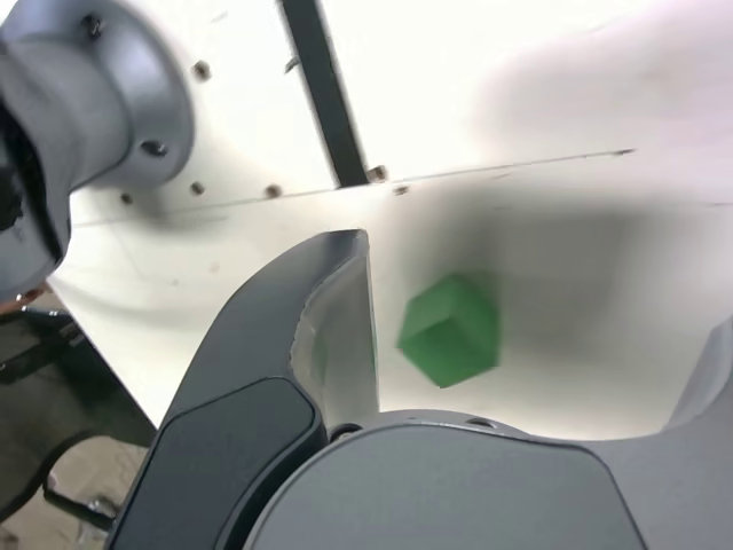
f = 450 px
estimated depth of pixel (400, 181) = 231 millimeters.
camera depth of pixel (123, 67) = 216 millimeters.
distance camera to pixel (694, 115) = 179 millimeters.
estimated depth of pixel (529, 197) = 217 millimeters.
viewer distance to pixel (637, 22) = 167 millimeters.
pixel (132, 101) depth estimate = 223 millimeters.
